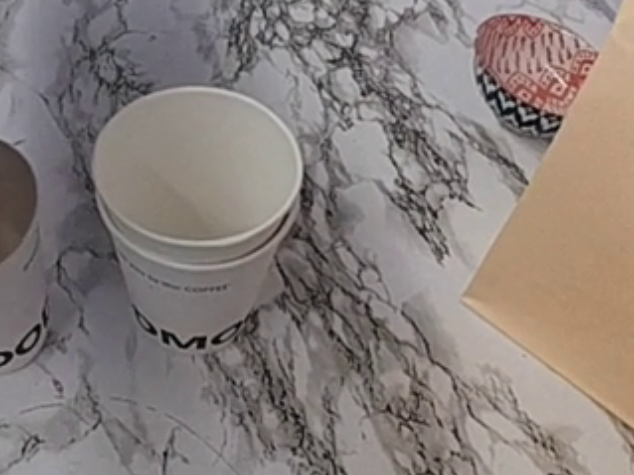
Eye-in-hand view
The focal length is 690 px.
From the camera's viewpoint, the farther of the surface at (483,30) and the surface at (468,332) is the surface at (483,30).
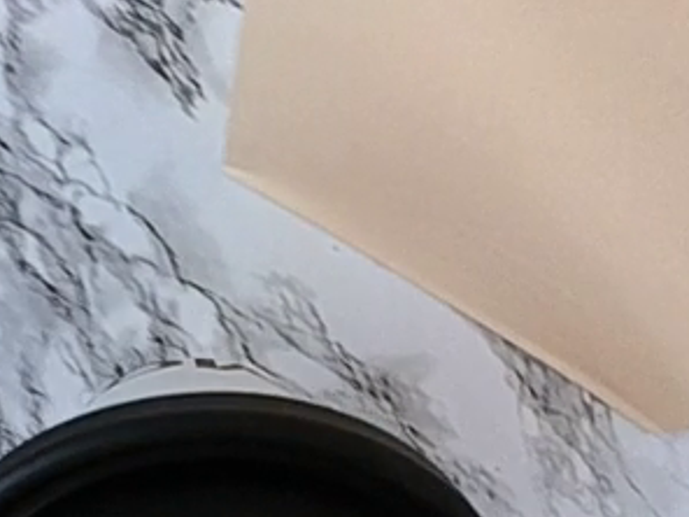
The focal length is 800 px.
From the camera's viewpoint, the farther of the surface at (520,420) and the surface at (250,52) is the surface at (520,420).
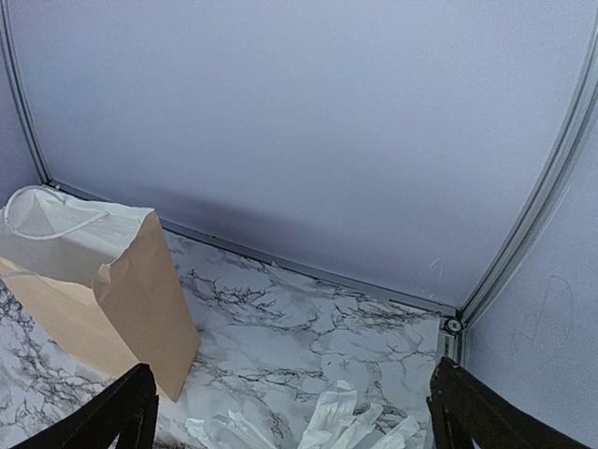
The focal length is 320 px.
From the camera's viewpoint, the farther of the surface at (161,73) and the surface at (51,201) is the surface at (161,73).
